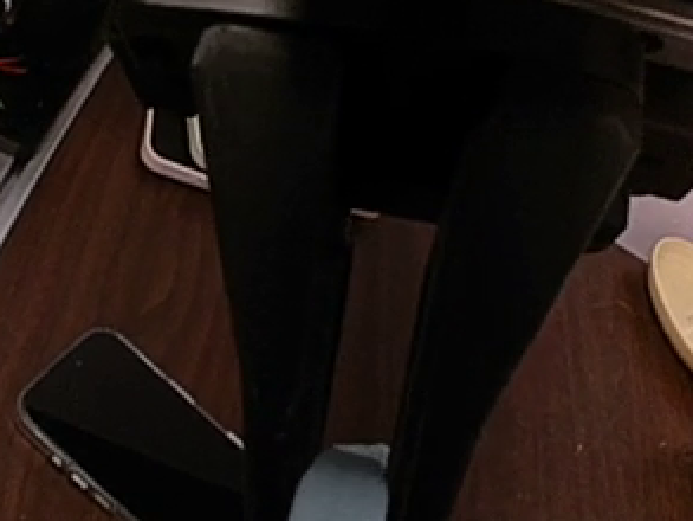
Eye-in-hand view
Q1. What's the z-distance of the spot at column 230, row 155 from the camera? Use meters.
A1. 0.100 m

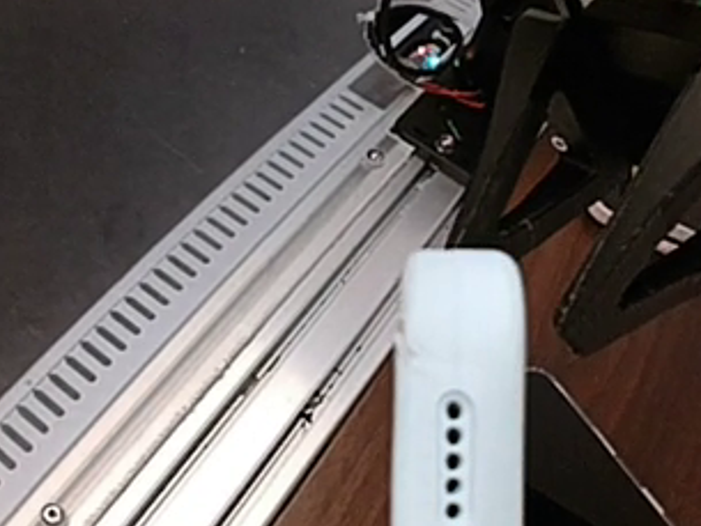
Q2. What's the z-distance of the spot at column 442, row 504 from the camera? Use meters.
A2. 0.073 m

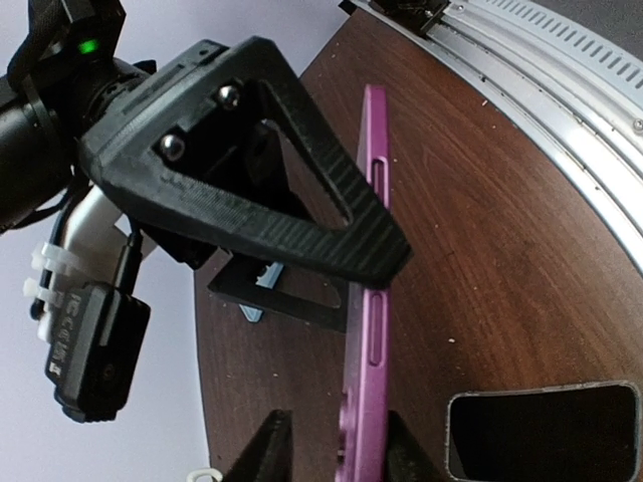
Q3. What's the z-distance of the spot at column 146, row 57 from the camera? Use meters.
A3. 0.553 m

